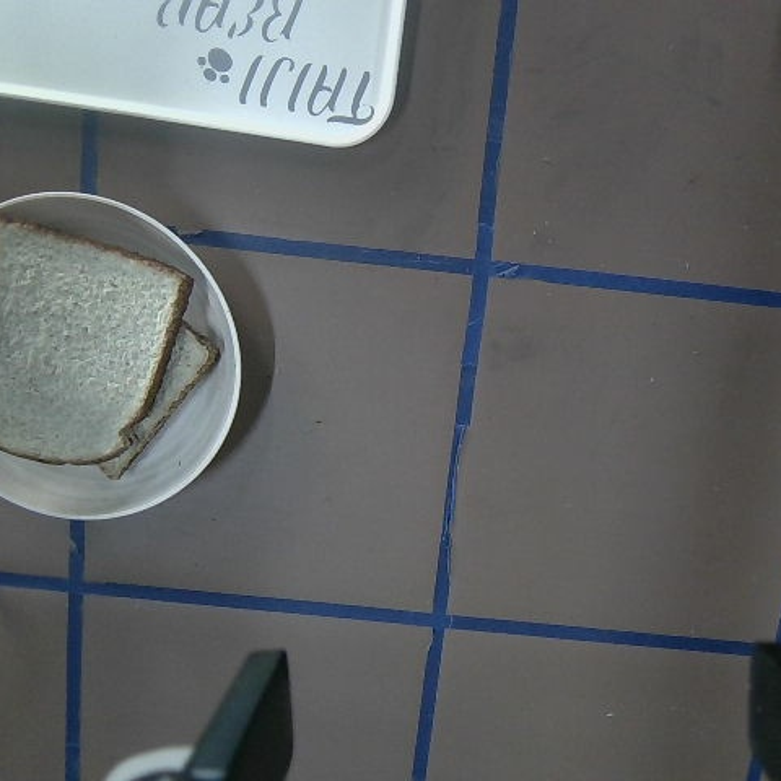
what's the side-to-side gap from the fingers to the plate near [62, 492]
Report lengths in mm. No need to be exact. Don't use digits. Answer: Two hundred sixty-four millimetres left.
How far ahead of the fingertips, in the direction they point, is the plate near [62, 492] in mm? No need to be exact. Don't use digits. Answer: Three hundred fifteen millimetres.
